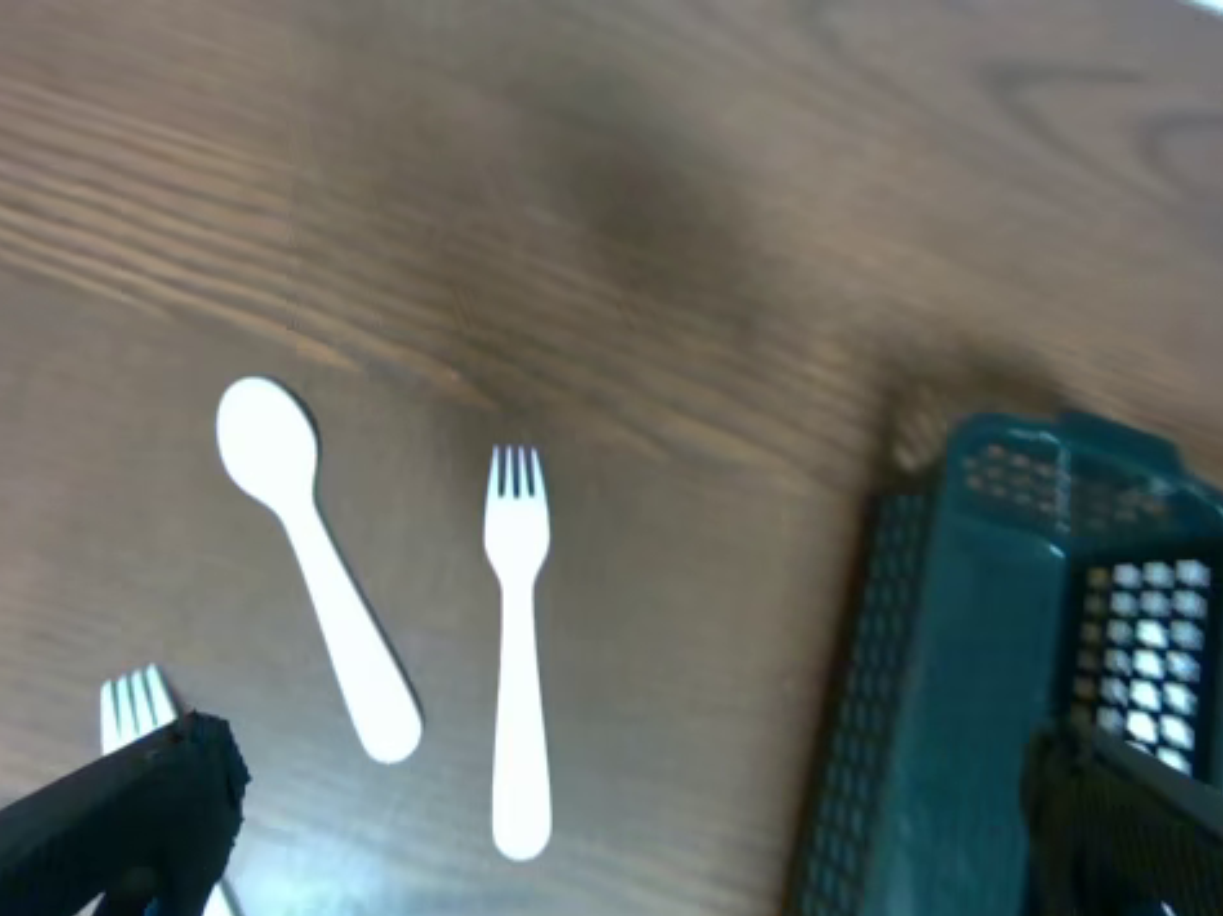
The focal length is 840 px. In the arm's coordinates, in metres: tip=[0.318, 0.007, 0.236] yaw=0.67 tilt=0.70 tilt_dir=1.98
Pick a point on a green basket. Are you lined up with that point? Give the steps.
Green basket: pixel (1048, 602)
Going straight down, the gripper lands at: (487, 681)
Gap right in the image ≈ 0.254 m
Gap up in the image ≈ 0.035 m
Image right, in the arm's axes = (cos(yaw), sin(yaw)) = (cos(0.67), sin(0.67)) = (0.784, 0.621)
Image up, in the arm's axes = (-sin(yaw), cos(yaw)) = (-0.621, 0.784)
Move = gap right × image right + gap up × image up = 0.254 × (0.784, 0.621) + 0.035 × (-0.621, 0.784) = (0.177, 0.185) m
Goal = tip + move = (0.318, 0.007) + (0.177, 0.185) = (0.495, 0.192) m
Length of the move = √(0.177² + 0.185²) = 0.256 m
Lined up (within 0.02 m)? 0.256 ≥ 0.02, so no
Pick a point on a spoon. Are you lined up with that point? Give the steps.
Spoon: pixel (264, 427)
Going straight down, the gripper lands at: (487, 681)
Gap right in the image ≈ -0.092 m
Gap up in the image ≈ 0.098 m
Image right, in the arm's axes = (cos(yaw), sin(yaw)) = (cos(0.67), sin(0.67)) = (0.784, 0.621)
Image up, in the arm's axes = (-sin(yaw), cos(yaw)) = (-0.621, 0.784)
Move = gap right × image right + gap up × image up = -0.092 × (0.784, 0.621) + 0.098 × (-0.621, 0.784) = (-0.133, 0.020) m
Goal = tip + move = (0.318, 0.007) + (-0.133, 0.020) = (0.185, 0.027) m
Length of the move = √((-0.133)² + 0.020²) = 0.134 m
Lined up (within 0.02 m)? 0.134 ≥ 0.02, so no
